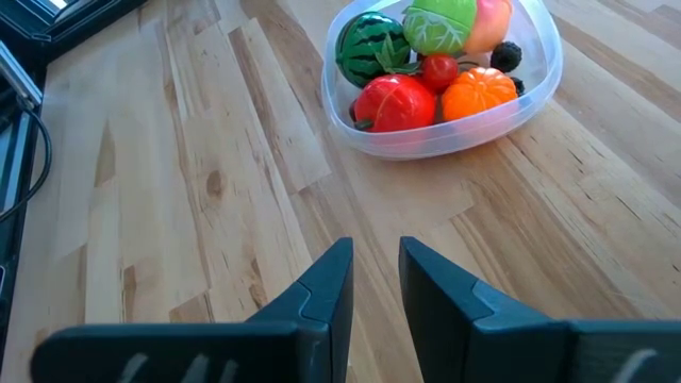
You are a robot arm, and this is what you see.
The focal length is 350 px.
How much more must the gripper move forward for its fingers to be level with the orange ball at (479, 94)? 16.9 cm
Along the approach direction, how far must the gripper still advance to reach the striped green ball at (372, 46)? 20.4 cm
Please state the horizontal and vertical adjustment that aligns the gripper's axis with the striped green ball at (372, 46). right 1.1 cm; up 7.0 cm
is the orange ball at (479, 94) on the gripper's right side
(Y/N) Y
